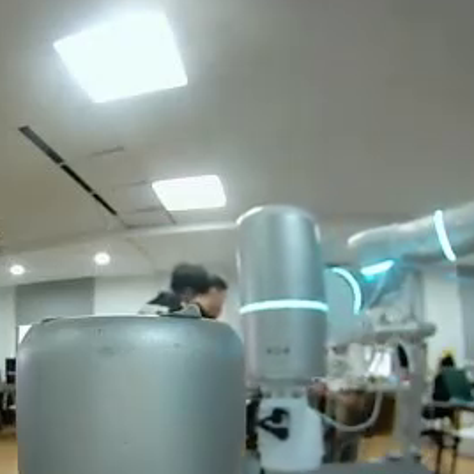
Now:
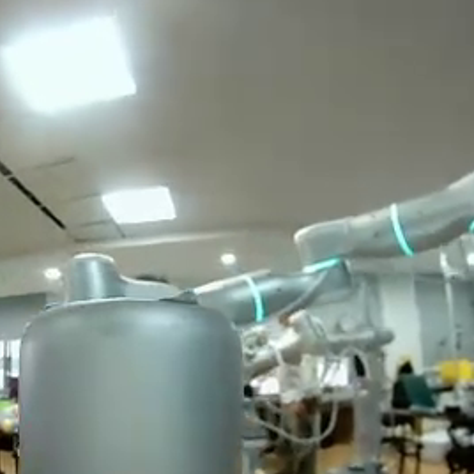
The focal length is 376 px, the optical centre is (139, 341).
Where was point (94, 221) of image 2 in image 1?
[145, 208]
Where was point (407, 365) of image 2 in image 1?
[449, 358]
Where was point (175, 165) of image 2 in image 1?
[225, 156]
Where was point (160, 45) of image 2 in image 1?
[209, 38]
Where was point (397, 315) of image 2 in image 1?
[440, 308]
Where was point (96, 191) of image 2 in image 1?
[147, 179]
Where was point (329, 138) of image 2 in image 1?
[375, 130]
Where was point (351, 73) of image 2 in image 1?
[394, 67]
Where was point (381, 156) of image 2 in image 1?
[425, 148]
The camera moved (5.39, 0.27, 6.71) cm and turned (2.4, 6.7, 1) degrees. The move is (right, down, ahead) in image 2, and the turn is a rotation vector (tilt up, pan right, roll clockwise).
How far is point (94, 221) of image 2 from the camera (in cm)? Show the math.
In image 1: (145, 208)
Lens distortion: too large to triangulate
Estimated depth ≈ 366.6 cm
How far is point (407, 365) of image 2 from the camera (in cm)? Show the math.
In image 1: (449, 358)
Lens distortion: too large to triangulate
Estimated depth ≈ 362.9 cm
